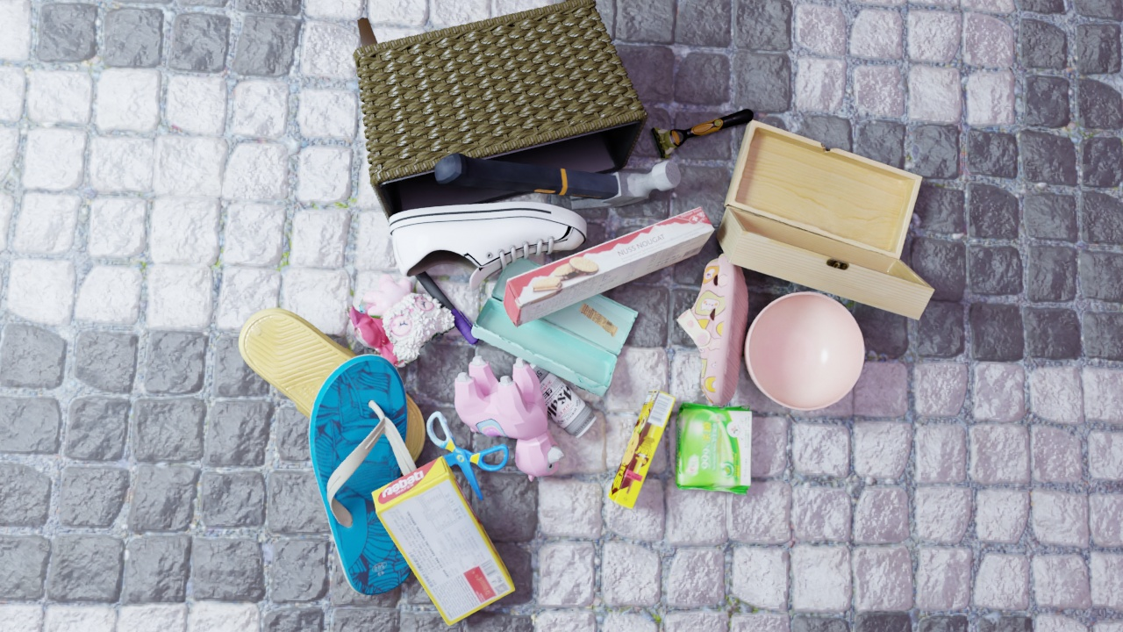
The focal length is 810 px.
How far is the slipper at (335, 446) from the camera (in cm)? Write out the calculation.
Edges: (361, 354), (364, 594)
Real size across the line of sight ~ 28.0 cm
Size in the image = sqrt((364 - 361)**2 + (594 - 354)**2) = 240 px
Depth = focal length * real size / size in the image = 810 * 28.0 / 240 = 94.5 cm
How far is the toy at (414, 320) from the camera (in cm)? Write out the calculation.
Edges: (379, 277), (431, 339)
Real size across the line of sight ~ 9.9 cm
Size in the image = sqrt((431 - 379)**2 + (339 - 277)**2) = 81 px
Depth = focal length * real size / size in the image = 810 * 9.9 / 81 = 99.0 cm
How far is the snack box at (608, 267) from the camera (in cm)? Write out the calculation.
Edges: (505, 308), (712, 224)
Real size across the line of sight ~ 27.9 cm
Size in the image = sqrt((712 - 505)**2 + (308 - 224)**2) = 223 px
Depth = focal length * real size / size in the image = 810 * 27.9 / 223 = 101.3 cm
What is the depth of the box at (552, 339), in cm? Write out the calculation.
Edges: (490, 292), (619, 353)
Real size across the line of sight ~ 18.3 cm
Size in the image = sqrt((619 - 490)**2 + (353 - 292)**2) = 143 px
Depth = focal length * real size / size in the image = 810 * 18.3 / 143 = 103.7 cm
